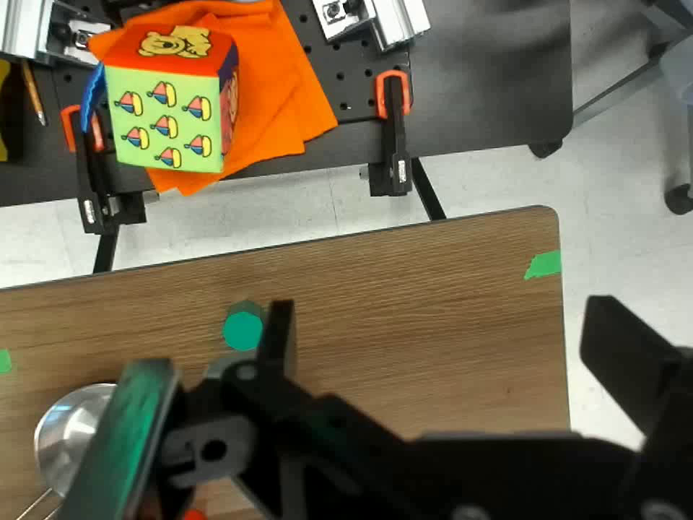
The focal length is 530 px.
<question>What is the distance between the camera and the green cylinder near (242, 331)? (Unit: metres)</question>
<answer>Close to 0.499 metres.</answer>
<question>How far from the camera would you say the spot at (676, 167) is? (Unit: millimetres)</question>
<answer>1284 millimetres or so.</answer>
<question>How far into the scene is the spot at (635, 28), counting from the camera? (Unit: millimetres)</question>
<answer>Around 1205 millimetres.</answer>
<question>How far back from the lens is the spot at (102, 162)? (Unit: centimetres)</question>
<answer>The depth is 50.5 centimetres.</answer>
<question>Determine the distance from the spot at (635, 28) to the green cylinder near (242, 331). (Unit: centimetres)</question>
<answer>About 119.3 centimetres apart.</answer>
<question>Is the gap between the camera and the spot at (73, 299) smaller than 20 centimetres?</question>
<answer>No</answer>
